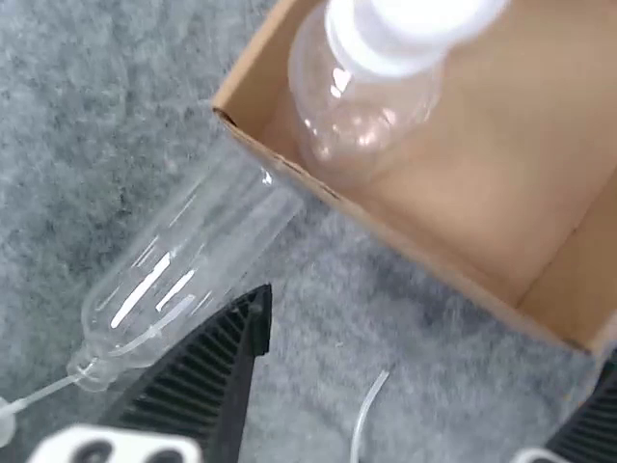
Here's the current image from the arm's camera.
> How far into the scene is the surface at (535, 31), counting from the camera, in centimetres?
20.5
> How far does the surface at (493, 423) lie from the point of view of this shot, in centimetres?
19.3
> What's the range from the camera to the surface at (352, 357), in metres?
0.195
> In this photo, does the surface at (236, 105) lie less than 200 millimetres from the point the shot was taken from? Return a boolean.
true
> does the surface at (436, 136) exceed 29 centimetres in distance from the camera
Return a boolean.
false
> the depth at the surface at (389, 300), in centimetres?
19.6
